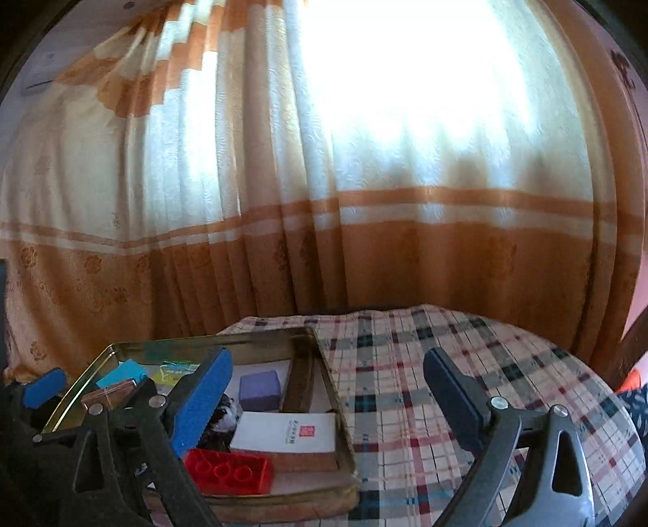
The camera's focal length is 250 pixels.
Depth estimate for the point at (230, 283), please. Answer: 29.7 inches
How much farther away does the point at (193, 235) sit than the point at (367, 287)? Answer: 10.7 inches
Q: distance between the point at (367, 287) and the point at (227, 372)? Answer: 17.2 inches
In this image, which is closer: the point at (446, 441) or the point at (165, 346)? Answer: the point at (446, 441)
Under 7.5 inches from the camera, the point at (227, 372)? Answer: yes
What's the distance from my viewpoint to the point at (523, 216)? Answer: 12.9 inches
